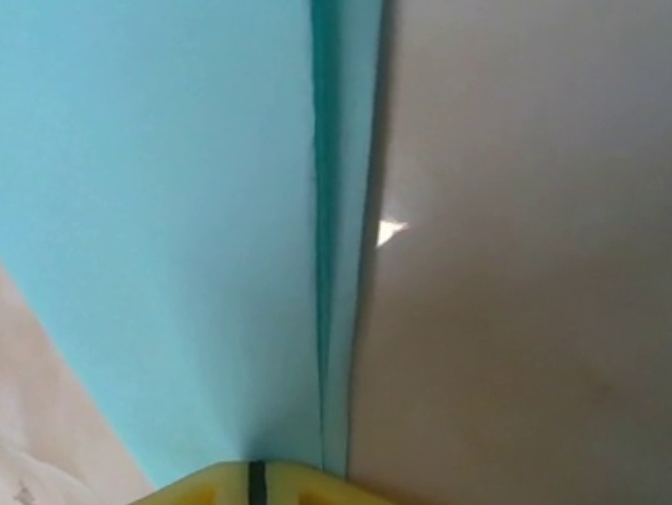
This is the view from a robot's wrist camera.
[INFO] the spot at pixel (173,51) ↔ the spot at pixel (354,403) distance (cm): 4
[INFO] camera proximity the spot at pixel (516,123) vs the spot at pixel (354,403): spot at pixel (516,123)
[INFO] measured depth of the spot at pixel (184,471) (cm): 10
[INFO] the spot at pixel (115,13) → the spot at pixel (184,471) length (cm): 6
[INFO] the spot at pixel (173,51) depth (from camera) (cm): 8
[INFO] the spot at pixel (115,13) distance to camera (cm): 8
